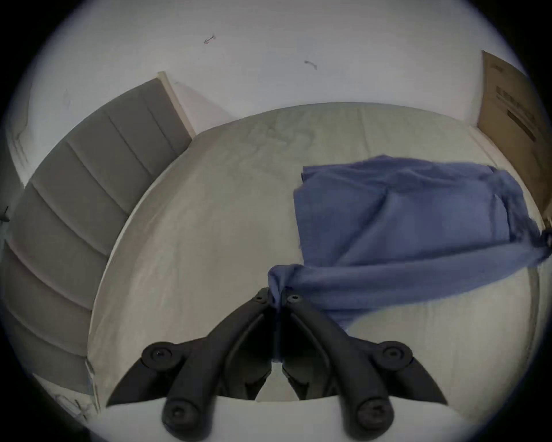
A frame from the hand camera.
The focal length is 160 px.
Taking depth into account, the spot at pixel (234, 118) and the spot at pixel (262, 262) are 67.9cm apart.
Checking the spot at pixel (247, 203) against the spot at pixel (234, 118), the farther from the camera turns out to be the spot at pixel (234, 118).
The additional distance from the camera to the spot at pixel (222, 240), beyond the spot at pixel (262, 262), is 3.5cm.
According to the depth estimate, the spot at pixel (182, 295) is 18.3cm from the camera.
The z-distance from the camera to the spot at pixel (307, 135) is 35.0cm.
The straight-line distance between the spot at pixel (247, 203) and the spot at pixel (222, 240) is 7.2cm.
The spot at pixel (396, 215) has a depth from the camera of 16.6cm.
